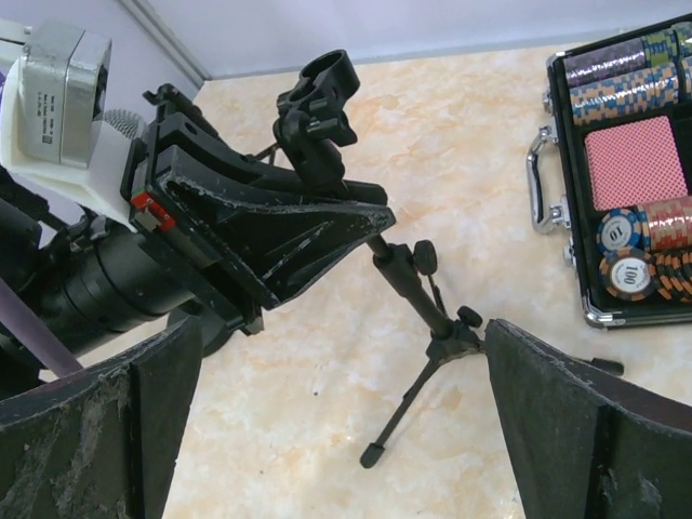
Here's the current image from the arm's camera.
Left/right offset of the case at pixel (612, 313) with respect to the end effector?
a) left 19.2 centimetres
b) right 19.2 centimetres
b)
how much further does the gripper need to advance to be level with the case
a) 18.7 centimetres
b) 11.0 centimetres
b)
